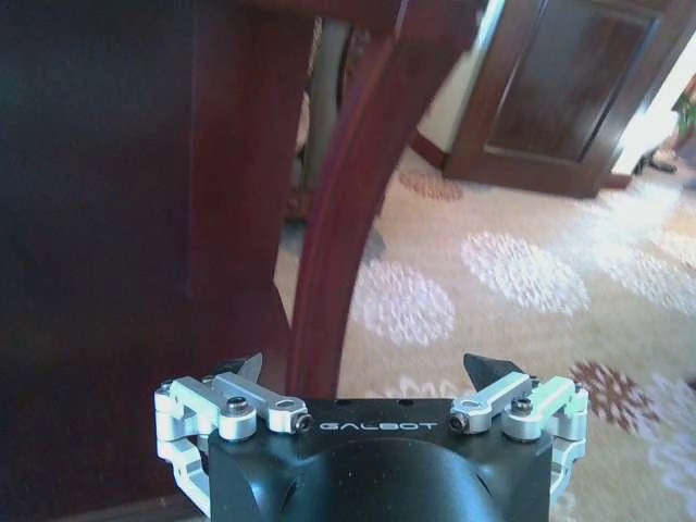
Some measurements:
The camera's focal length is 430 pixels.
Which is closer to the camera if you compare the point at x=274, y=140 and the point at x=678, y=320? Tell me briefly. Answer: The point at x=274, y=140, by the look of it.
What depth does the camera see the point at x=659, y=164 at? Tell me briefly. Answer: About 3001 mm from the camera.
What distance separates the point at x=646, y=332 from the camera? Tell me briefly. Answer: About 1270 mm.
